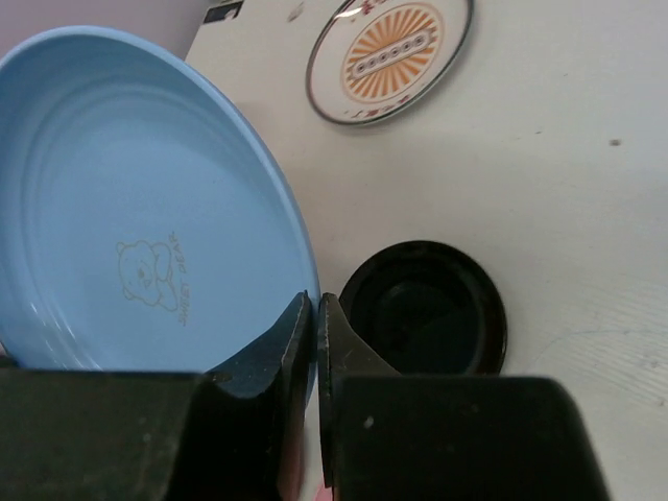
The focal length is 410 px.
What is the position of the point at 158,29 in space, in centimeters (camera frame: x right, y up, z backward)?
(-32.0, 41.3, -73.5)

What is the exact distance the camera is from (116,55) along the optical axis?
0.162m

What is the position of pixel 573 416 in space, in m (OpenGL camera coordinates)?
(0.019, -0.013, -0.032)

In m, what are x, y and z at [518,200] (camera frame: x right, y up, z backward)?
(0.147, 0.045, -0.325)

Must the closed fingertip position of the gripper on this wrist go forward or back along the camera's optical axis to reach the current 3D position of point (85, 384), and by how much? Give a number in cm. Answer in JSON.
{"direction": "back", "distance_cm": 11.7}

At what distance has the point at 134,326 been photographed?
189 mm

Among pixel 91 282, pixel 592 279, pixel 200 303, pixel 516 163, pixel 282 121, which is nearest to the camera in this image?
pixel 200 303

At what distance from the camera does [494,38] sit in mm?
382

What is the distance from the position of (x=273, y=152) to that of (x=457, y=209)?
0.871 ft

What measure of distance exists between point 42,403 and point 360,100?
0.468 m

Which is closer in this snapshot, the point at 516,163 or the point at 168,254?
the point at 168,254

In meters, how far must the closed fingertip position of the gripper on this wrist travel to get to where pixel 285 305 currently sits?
0.016

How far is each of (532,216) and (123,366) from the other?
294 mm

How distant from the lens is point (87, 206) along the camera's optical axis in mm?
191

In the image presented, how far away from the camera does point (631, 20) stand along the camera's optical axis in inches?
12.41

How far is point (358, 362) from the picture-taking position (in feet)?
0.271

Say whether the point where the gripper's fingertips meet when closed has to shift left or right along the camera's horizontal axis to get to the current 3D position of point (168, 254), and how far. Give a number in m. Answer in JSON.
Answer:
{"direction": "left", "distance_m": 0.066}

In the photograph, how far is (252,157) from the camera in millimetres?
155

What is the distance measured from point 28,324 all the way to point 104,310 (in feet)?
0.146

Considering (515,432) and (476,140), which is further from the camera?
(476,140)

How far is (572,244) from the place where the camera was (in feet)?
0.965

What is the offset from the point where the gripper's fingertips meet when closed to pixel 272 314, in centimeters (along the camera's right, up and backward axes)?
(-1.8, -0.6, -1.2)

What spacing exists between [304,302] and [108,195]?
11.8cm

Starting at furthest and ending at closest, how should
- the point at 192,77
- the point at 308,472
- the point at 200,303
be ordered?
the point at 200,303, the point at 192,77, the point at 308,472

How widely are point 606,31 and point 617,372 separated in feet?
0.868

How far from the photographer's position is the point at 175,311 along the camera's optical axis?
0.180 m

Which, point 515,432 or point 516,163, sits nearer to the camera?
point 515,432
